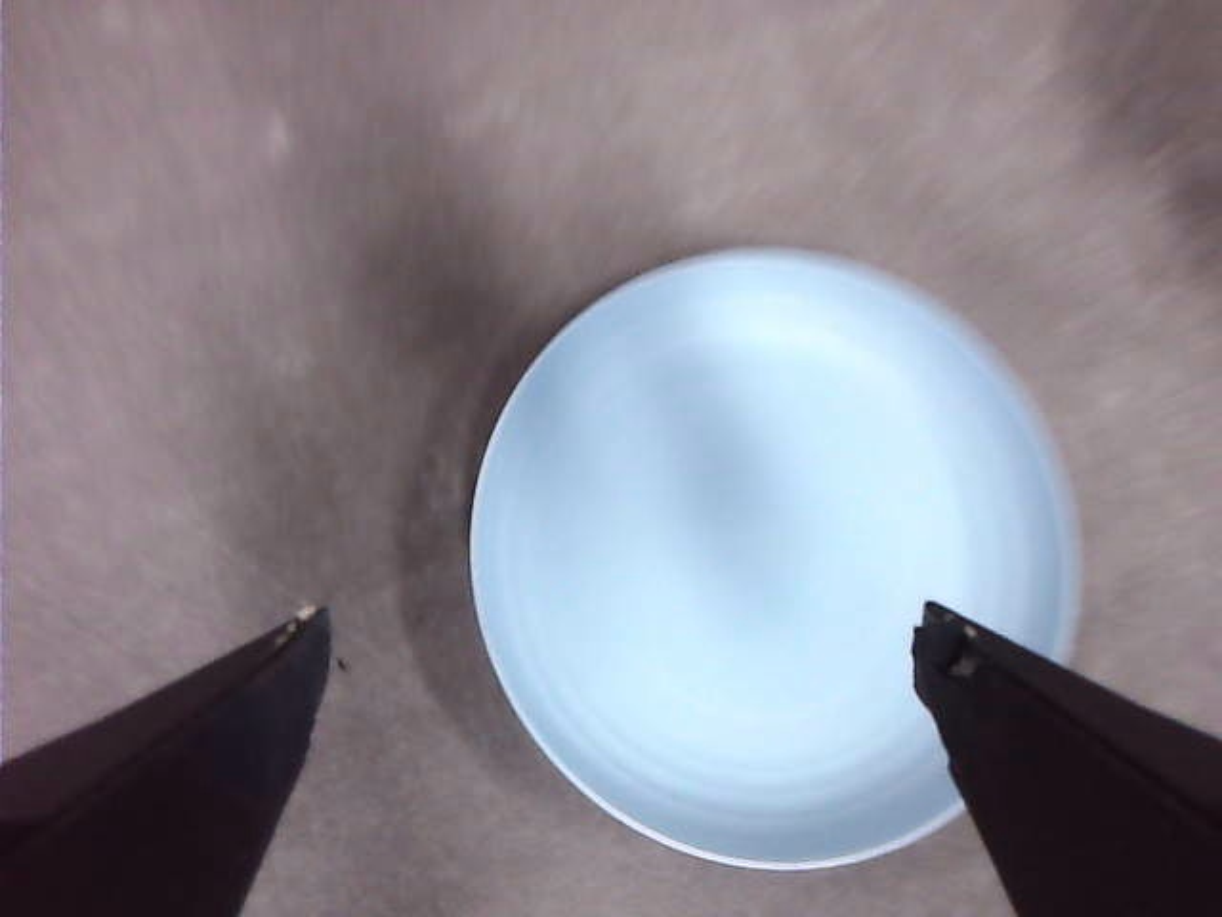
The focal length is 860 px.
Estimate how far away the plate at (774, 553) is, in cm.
30.2
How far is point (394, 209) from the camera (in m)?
0.342
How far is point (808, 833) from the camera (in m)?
0.279
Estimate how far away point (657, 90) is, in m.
0.363
